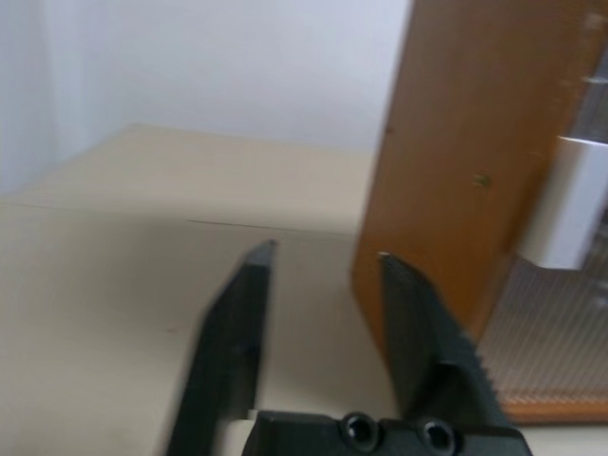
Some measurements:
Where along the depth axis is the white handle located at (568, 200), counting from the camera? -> I'd say 120 millimeters.
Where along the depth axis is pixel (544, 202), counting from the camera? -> I'd say 125 millimeters.
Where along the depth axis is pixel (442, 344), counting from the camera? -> I'd say 73 millimeters.
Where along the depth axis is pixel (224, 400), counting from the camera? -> I'd say 61 millimeters.
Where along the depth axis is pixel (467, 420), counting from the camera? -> I'd say 65 millimeters.
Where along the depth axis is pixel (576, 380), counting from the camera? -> I'd say 184 millimeters.
